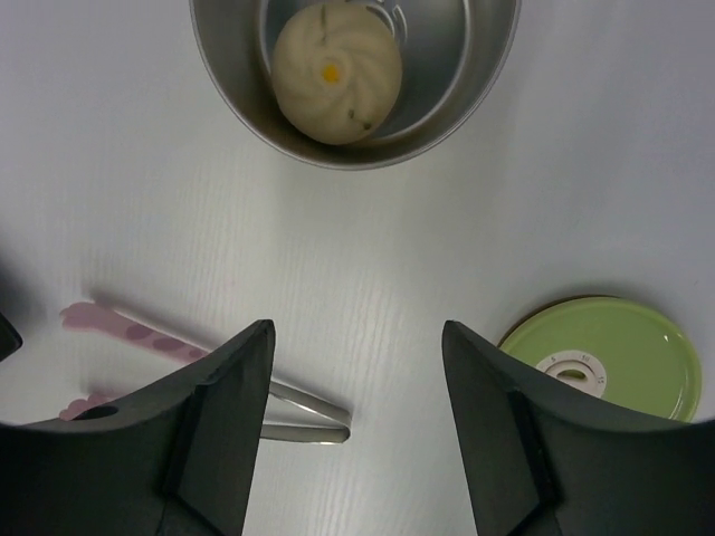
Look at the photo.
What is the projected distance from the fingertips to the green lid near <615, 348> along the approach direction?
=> 4.0 cm
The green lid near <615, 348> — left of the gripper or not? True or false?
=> false
